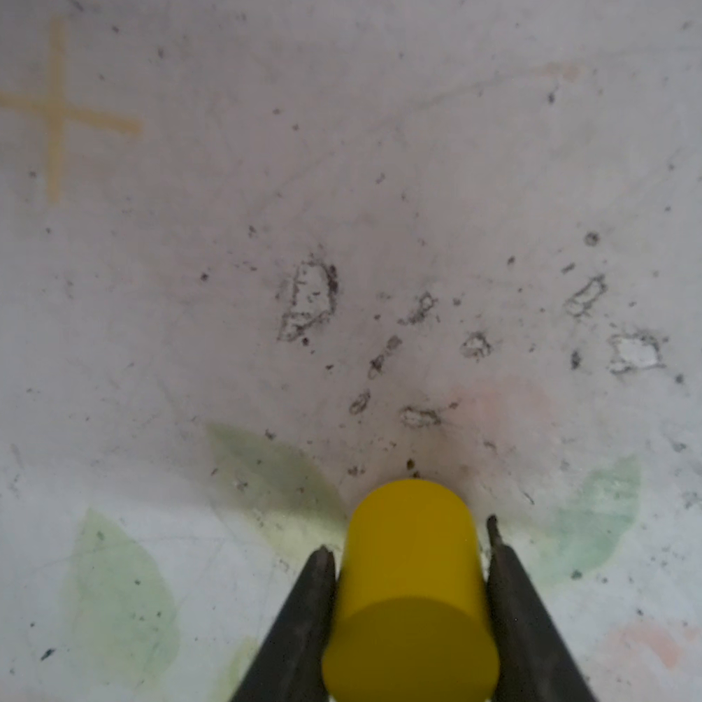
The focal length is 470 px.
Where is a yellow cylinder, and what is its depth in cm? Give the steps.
Pixel: (412, 656)
Edge pixels: (332, 623), (484, 595)
Size in the image = √((484 - 332)² + (623 - 595)²) = 155 px
True size ≈ 2.7 cm
Distance from the camera = focal length × true size / size in the image = 470 × 2.7 / 155 = 8.2 cm
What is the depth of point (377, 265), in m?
0.097
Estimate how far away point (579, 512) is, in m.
0.109
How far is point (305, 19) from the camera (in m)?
0.088
